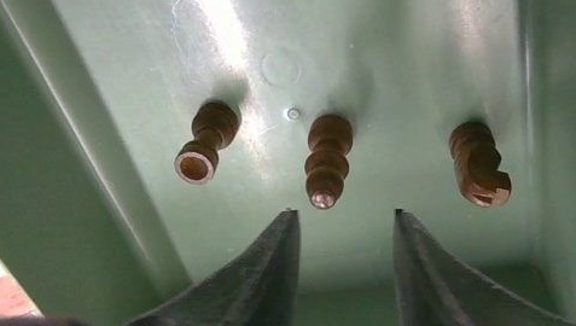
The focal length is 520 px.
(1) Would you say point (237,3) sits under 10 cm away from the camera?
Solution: no
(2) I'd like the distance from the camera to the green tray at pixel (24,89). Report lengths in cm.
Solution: about 19.4 cm
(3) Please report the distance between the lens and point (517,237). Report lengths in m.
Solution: about 0.216 m
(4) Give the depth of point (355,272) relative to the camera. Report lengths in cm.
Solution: about 23.9 cm
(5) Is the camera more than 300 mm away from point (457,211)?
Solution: no
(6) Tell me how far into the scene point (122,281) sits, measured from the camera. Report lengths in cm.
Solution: about 23.3 cm
